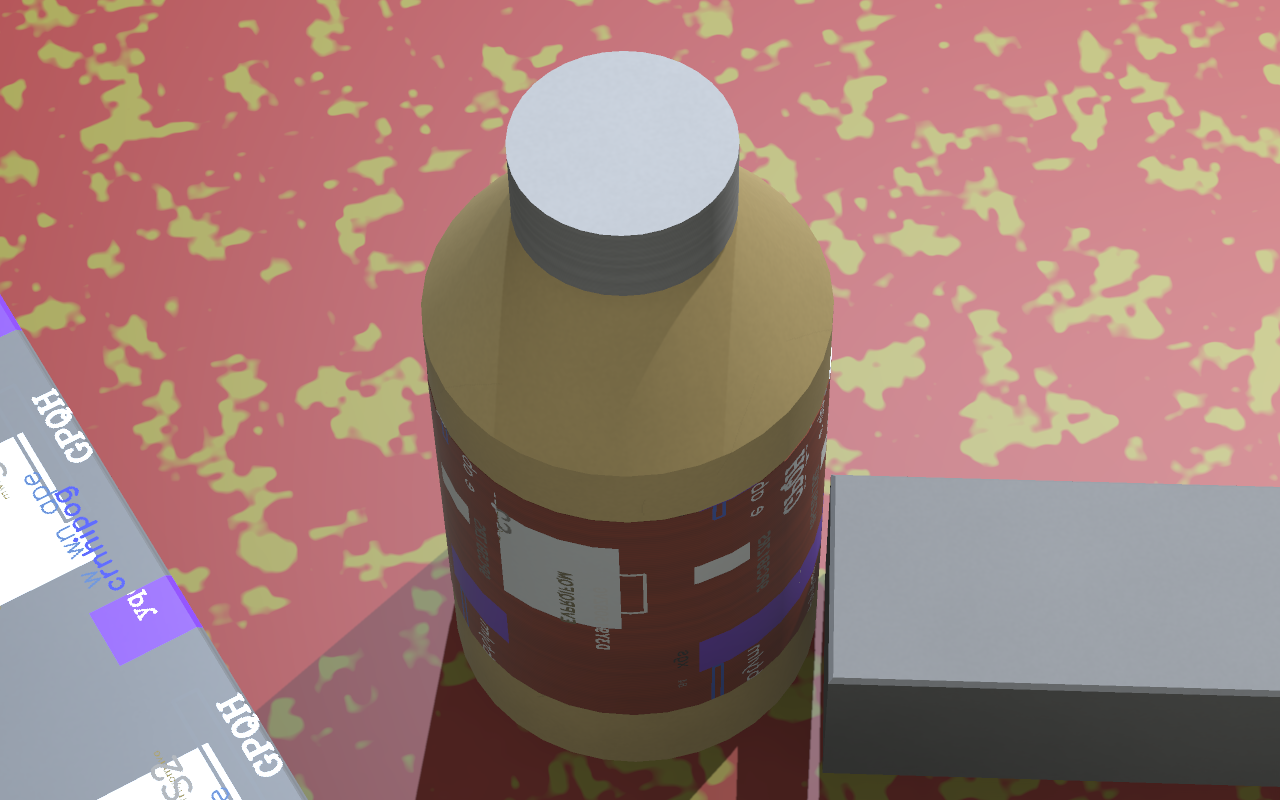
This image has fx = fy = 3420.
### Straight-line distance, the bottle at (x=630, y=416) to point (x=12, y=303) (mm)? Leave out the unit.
159

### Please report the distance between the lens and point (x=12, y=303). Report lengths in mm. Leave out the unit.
568

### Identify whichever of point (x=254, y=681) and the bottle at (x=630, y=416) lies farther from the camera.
point (x=254, y=681)

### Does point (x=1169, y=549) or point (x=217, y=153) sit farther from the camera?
point (x=217, y=153)

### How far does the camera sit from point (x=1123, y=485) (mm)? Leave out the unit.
510

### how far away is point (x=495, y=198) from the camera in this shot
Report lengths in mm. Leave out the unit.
460

